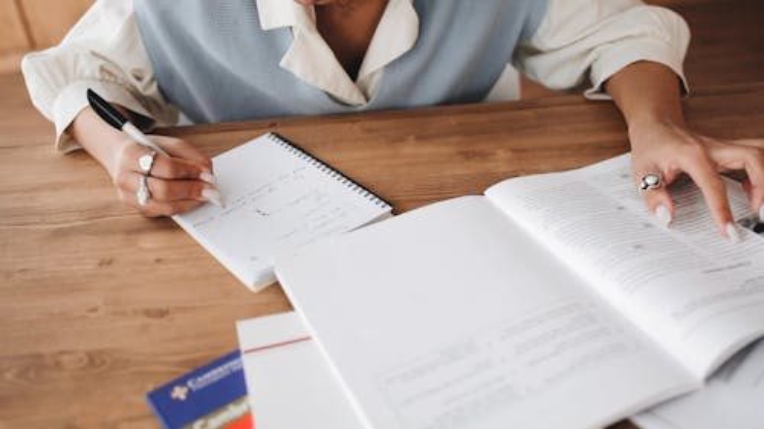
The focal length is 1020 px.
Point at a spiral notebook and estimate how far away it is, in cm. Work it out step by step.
Location: (275, 206)
Opposite edges: (184, 228), (365, 188)
Size in pixels = √((365 - 184)² + (228 - 188)²) = 185 px
Actual size ≈ 16.3 cm
Depth = focal length · actual size / size in pixels = 1020 · 16.3 / 185 = 89.9 cm
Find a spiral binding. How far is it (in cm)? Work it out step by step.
Location: (327, 170)
Opposite edges: (268, 133), (390, 208)
Size in pixels = √((390 - 268)² + (208 - 133)²) = 143 px
Actual size ≈ 13.1 cm
Depth = focal length · actual size / size in pixels = 1020 · 13.1 / 143 = 93.4 cm
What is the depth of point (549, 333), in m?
0.724
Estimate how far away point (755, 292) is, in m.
0.742
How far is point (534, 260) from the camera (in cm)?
79.0
